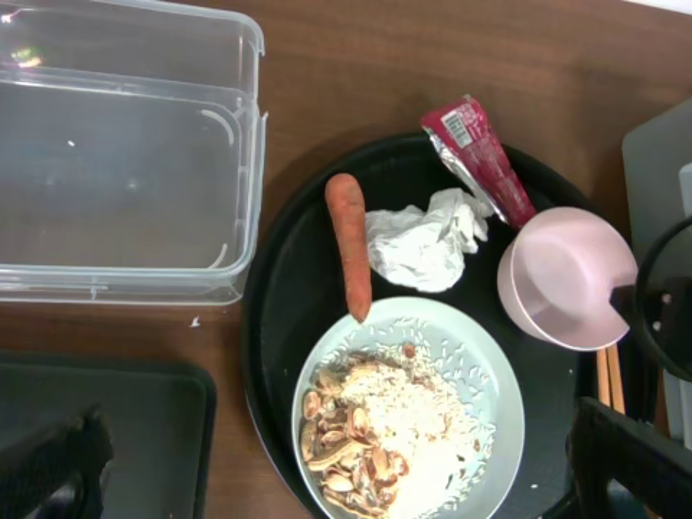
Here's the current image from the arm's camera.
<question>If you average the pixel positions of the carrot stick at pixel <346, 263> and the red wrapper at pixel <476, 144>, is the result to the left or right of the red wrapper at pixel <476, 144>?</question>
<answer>left</answer>
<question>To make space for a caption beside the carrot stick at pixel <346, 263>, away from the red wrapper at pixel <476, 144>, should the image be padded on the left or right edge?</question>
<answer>left</answer>
